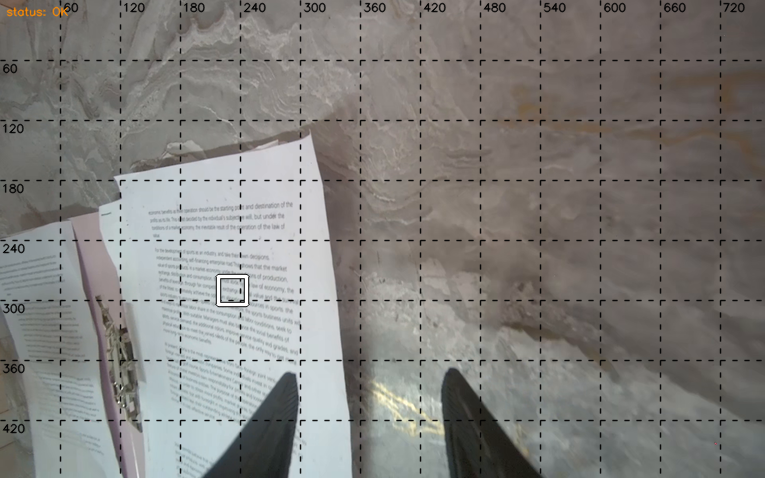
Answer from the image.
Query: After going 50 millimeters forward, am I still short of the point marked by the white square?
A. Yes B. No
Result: A. Yes
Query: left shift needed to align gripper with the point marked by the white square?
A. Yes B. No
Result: A. Yes
